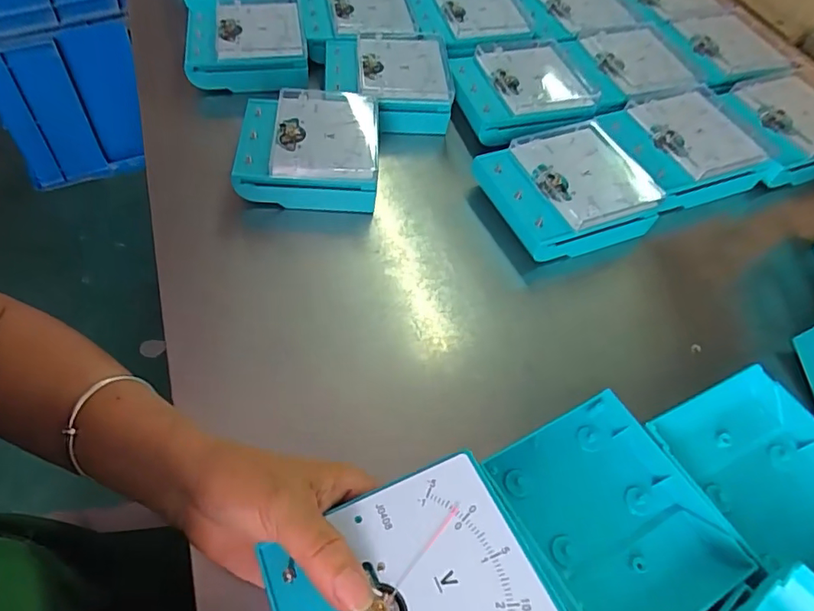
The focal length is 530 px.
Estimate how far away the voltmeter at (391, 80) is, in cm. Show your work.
Opposite edges: (324, 85), (453, 85)
Real size ≈ 12.6 cm
Size in pixels = 453 − 324 = 129 px
Depth = focal length × real size / size in pixels = 530 × 12.6 / 129 = 51.8 cm
